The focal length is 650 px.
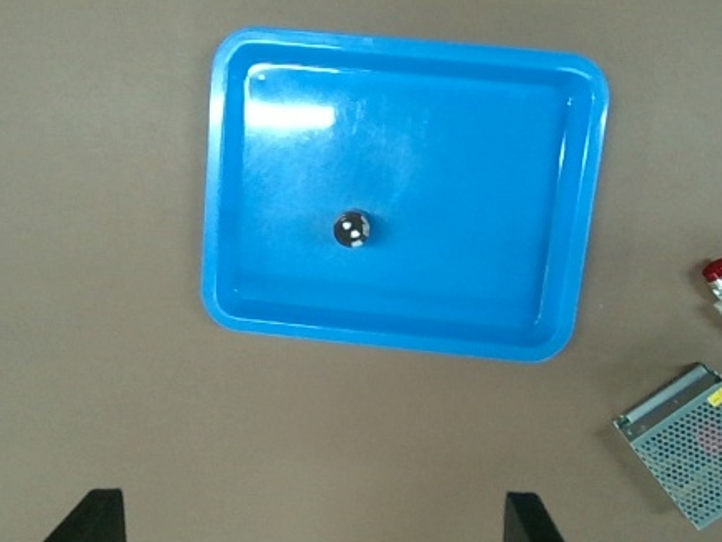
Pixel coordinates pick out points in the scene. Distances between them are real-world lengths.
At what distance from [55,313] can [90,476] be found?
0.17 meters

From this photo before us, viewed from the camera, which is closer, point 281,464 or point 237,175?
point 237,175

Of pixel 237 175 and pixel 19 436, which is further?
pixel 19 436

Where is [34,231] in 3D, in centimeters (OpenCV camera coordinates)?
(-31.0, -3.7, 60.6)

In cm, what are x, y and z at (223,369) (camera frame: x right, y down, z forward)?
(-13.3, 9.6, 62.1)

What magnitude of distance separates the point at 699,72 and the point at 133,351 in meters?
0.57

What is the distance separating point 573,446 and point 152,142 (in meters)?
0.49

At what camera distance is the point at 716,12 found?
54.9 cm

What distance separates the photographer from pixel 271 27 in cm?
56.6

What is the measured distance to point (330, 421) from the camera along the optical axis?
0.62 metres

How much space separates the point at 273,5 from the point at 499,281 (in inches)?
12.46

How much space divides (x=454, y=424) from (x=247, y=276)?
24.4cm

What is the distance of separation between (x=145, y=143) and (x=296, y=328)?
218 millimetres

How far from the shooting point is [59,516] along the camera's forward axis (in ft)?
2.15

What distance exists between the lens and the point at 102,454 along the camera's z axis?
641 mm

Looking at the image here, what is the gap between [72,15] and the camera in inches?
22.54

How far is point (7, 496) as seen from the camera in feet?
2.15

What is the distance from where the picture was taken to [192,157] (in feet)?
1.93

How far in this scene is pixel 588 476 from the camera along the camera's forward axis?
621 mm

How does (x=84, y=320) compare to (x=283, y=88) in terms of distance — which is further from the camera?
(x=84, y=320)

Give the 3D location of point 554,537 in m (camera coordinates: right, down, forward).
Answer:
(0.039, 0.053, 0.127)
